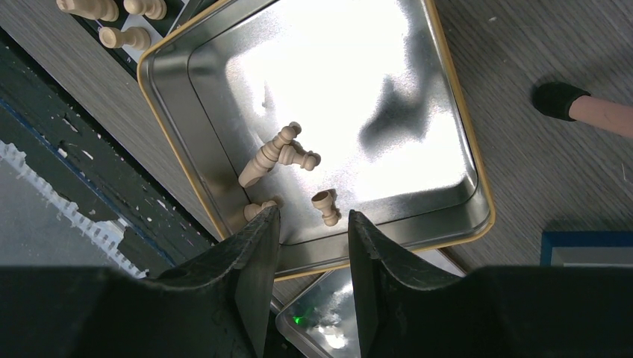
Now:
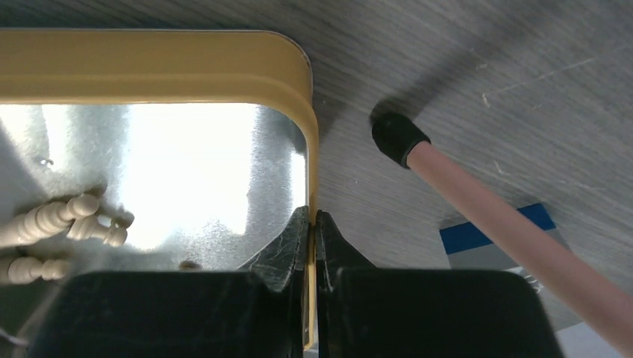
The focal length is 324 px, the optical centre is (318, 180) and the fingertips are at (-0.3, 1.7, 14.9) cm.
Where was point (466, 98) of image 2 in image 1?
[619, 91]
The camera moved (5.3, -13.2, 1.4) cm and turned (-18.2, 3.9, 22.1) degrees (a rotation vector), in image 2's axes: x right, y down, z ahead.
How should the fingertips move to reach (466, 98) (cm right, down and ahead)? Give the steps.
Same point in image 1: (619, 91)
Lens distortion: small
Corrected for the turn = (619, 91) rotated by (18.2, -3.9, -22.1) degrees = (556, -151)
Disparity in y = -151 - 98 = -249 px
Pixels from centre = -151 - 180 = -331 px
Depth = (focal length · move down - pixels from centre · move ahead) / disparity = (324 · (-13.2) - (-331) · 1.4) / (-249) = (-4276.8 - (-463.4)) / (-249) = -3813.4 / (-249) = 15.3 cm
Right of the camera = (x - centre x) · depth / focal length = (466 - 318) · 15.3 / 324 = 7.0 cm
Down from the camera = (y - centre y) · depth / focal length = (98 - 180) · 15.3 / 324 = -3.9 cm
Offset = (right, down, depth) - fingertips = (7.0, -3.9, 15.3) - (-0.3, 1.7, 14.9) = (7.3, -5.6, 0.4) cm
Is that point where the fingertips would close? no
